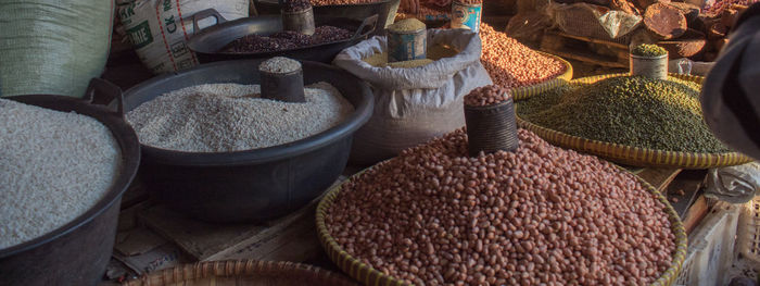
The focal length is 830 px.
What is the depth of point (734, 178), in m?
1.842
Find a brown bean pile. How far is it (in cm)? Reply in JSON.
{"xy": [287, 40], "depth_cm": 184.8}
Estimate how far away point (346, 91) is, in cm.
171.5
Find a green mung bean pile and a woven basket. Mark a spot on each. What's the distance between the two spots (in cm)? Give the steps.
Green mung bean pile: pixel (625, 113), depth ≈ 184.3 cm
Woven basket: pixel (628, 150), depth ≈ 173.5 cm
Offset across the image ≈ 8.5 cm
Depth offset = 184.3 - 173.5 = 10.8 cm
Distance = √(offset across the image² + depth offset²) = √(8.5² + 10.8²) = 13.7 cm
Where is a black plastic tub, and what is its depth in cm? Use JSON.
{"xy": [256, 166], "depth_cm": 140.1}
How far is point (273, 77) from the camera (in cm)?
155.6
